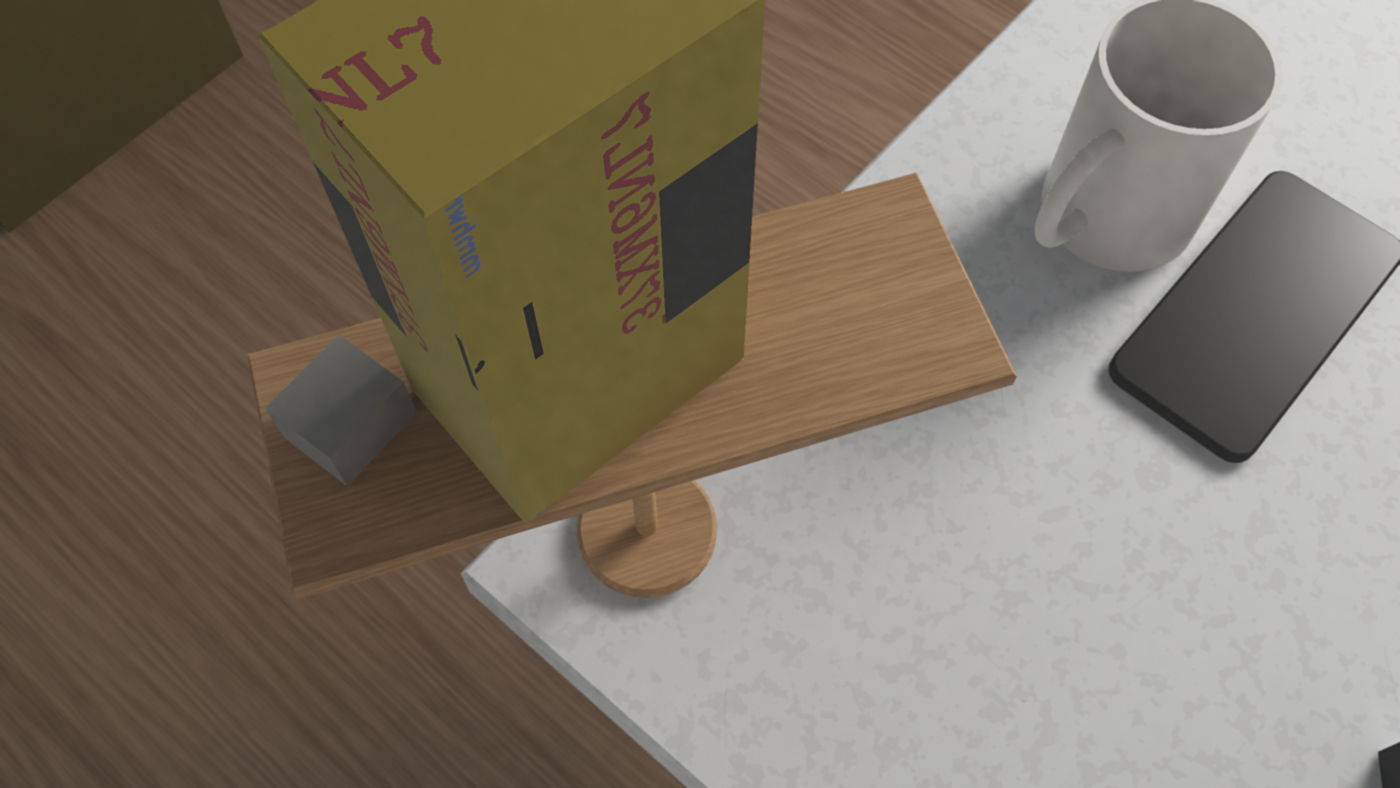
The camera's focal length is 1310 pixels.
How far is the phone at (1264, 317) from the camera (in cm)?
61.1
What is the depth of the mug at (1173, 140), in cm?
57.1
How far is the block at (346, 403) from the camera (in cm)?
41.4
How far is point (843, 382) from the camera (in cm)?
44.3
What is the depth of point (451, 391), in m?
0.38
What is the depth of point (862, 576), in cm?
58.0
